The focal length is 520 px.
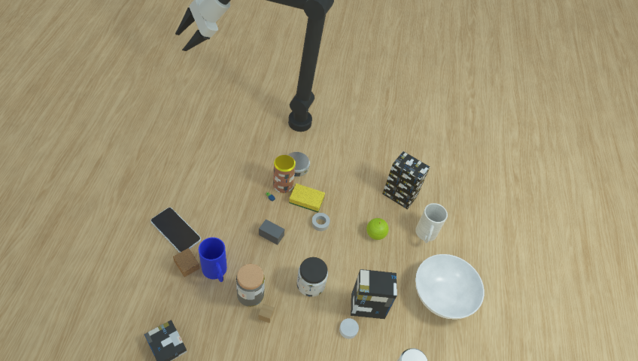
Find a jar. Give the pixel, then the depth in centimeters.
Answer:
[250, 285], 135.0 centimeters

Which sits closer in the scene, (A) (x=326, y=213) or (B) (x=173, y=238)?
(B) (x=173, y=238)

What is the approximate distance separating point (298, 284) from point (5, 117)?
45.30 inches

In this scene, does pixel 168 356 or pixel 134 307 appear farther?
pixel 134 307

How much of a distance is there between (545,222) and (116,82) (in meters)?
1.57

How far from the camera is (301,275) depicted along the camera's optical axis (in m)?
1.42

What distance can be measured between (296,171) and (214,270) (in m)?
0.44

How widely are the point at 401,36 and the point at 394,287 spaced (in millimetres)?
1260

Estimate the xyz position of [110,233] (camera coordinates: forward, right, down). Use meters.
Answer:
(1.535, -0.612, 0.156)

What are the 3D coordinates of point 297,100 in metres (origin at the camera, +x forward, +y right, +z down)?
(1.736, -0.071, -0.266)

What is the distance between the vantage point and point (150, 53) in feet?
6.59

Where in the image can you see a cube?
(266, 313)

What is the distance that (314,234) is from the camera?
160.2cm

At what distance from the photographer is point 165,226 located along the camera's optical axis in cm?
155.7

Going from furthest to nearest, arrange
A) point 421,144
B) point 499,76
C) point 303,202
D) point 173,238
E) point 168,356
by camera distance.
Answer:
point 499,76
point 421,144
point 303,202
point 173,238
point 168,356

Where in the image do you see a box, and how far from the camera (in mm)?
[405, 180], 1600 mm

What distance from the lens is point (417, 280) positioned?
58.75 inches

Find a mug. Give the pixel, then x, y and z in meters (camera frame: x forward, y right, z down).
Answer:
[430,227], at (1.546, 0.331, 0.139)

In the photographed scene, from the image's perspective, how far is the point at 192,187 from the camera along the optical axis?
5.444 ft

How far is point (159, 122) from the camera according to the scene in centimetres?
180.8

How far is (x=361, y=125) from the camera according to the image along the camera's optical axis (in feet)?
6.21
